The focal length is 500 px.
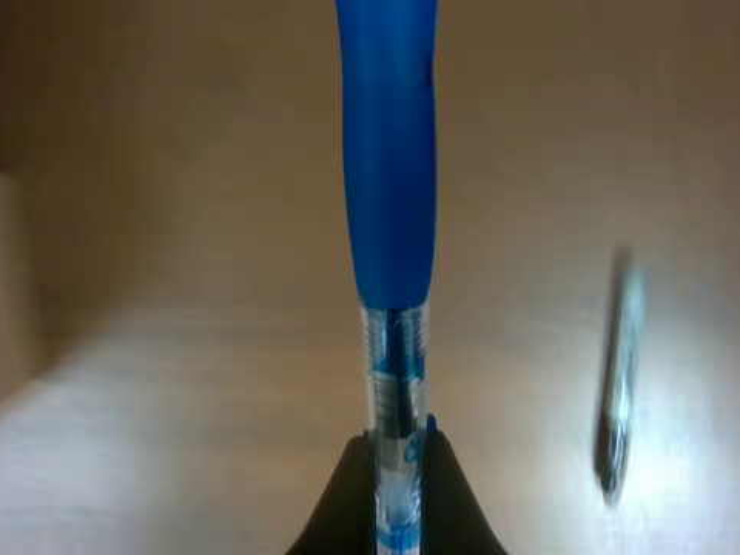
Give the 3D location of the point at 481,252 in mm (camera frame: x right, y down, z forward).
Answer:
(58, -13, 254)

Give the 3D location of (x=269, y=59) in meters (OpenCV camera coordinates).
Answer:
(-0.048, -0.105, 0.243)

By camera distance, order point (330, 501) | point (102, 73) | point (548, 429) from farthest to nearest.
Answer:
point (548, 429) → point (102, 73) → point (330, 501)

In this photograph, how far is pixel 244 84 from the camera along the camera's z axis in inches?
9.78

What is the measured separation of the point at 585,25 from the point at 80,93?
0.249 meters

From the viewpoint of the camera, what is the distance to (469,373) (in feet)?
0.901

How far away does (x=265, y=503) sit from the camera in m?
0.320

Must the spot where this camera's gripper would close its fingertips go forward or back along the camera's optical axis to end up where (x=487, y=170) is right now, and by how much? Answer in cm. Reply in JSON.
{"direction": "forward", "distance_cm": 14.8}

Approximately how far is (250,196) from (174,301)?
0.253 feet

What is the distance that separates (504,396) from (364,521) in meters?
0.229

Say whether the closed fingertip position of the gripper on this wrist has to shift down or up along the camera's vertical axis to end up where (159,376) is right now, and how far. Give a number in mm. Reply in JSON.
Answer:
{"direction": "down", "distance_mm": 25}

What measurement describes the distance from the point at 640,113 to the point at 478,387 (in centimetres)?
16.1

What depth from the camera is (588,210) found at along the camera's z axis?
9.48 inches

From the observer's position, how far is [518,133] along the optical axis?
0.773 feet

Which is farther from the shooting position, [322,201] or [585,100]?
[322,201]

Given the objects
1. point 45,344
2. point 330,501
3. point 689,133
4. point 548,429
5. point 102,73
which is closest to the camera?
point 330,501

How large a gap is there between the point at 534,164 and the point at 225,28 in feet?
0.531

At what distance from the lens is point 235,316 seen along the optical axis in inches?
11.26

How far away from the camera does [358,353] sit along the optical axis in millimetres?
280

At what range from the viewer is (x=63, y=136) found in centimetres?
27.0

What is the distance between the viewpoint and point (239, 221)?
0.269 meters

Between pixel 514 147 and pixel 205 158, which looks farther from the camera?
pixel 205 158

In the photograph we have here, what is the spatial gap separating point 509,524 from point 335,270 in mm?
189

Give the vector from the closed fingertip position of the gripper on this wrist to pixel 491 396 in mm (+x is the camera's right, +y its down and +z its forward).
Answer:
(62, 32, 182)

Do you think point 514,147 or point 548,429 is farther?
point 548,429

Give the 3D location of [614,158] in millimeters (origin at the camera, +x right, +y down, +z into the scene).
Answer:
(117, -57, 232)

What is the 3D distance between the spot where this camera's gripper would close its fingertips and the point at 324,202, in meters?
0.183
